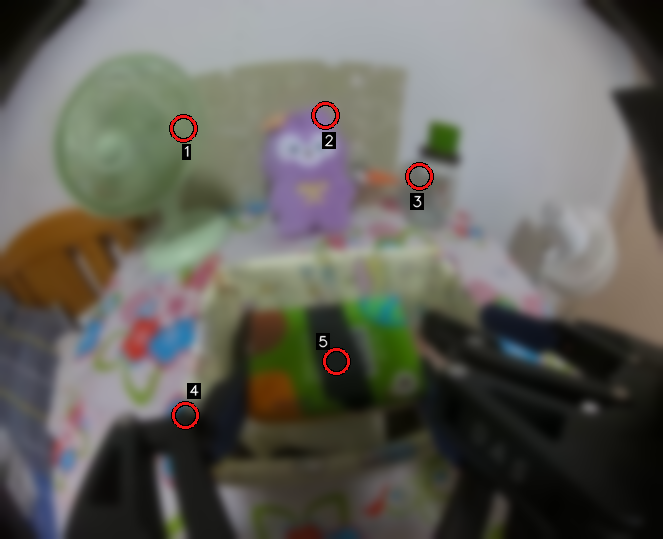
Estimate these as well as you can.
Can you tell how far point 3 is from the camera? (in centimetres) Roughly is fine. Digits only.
37
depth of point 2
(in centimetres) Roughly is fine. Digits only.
36
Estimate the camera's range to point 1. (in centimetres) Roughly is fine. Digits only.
20
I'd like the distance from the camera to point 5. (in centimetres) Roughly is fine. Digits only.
10
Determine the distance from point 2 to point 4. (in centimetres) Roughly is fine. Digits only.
45
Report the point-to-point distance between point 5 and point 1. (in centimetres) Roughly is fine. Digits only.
28
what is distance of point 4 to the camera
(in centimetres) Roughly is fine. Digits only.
7
